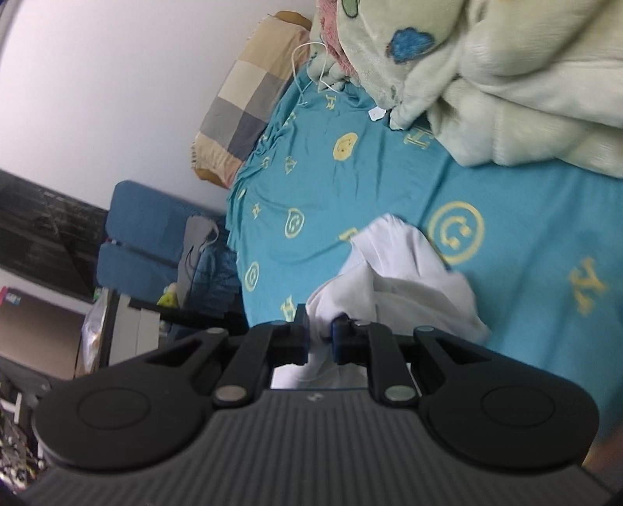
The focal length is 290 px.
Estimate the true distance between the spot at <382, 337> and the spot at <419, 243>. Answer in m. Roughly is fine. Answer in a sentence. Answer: Between the spot at <382, 337> and the spot at <419, 243>, the distance is 0.27 meters.
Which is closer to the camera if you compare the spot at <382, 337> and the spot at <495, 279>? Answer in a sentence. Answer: Comparing how far the spot at <382, 337> and the spot at <495, 279> are from the camera, the nearer is the spot at <382, 337>.
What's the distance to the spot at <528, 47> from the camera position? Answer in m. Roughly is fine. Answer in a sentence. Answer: From the viewpoint of this photo, the spot at <528, 47> is 0.13 meters away.
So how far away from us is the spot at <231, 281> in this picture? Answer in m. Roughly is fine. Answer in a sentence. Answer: The spot at <231, 281> sits 1.27 meters from the camera.
